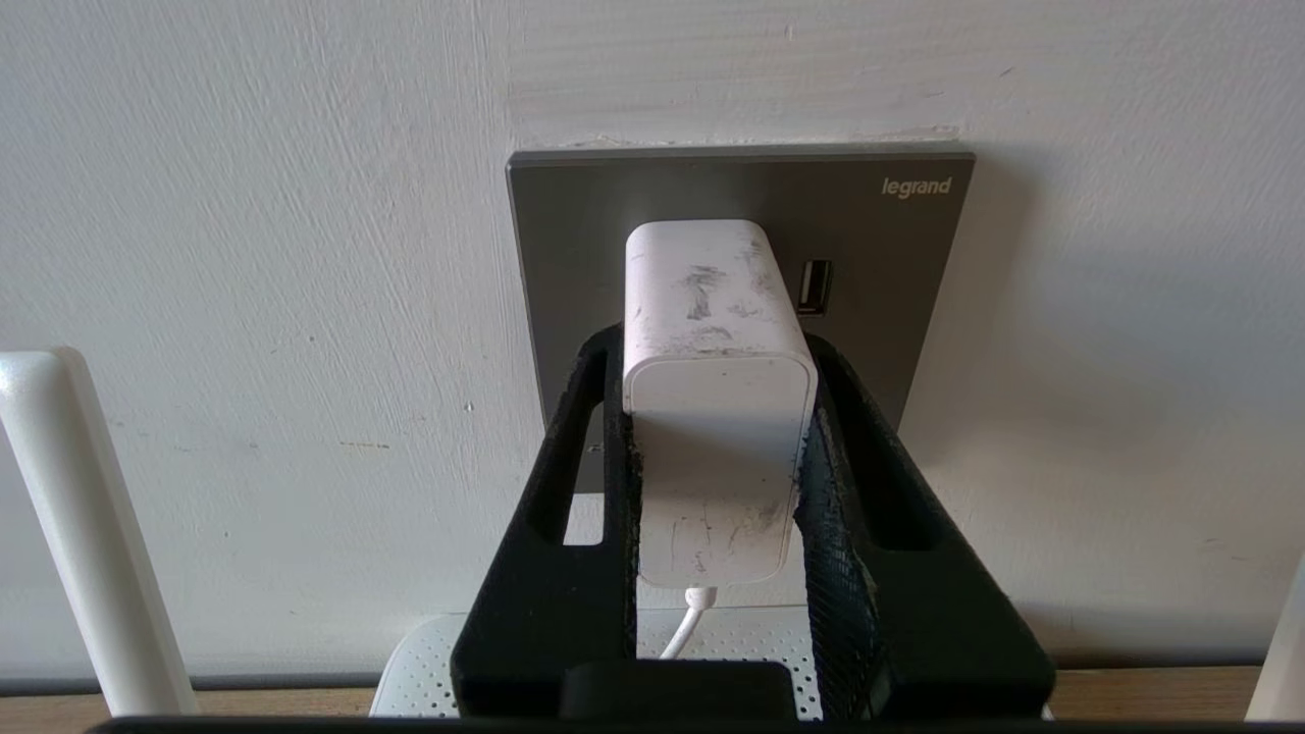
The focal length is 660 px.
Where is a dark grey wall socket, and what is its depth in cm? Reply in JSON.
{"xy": [877, 233], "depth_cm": 13.7}
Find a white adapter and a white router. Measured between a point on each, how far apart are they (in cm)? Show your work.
White adapter: at (714, 409), depth ≈ 10.4 cm
White router: at (714, 641), depth ≈ 21.0 cm
Offset across the image ≈ 8.0 cm
Depth offset = 21.0 − 10.4 = 10.6 cm
Total distance = √(offset across the image² + depth offset²) = √(8.0² + 10.6²) = 13.3 cm
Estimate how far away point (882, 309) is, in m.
0.147
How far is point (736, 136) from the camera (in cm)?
13.8
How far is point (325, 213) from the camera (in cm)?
14.5
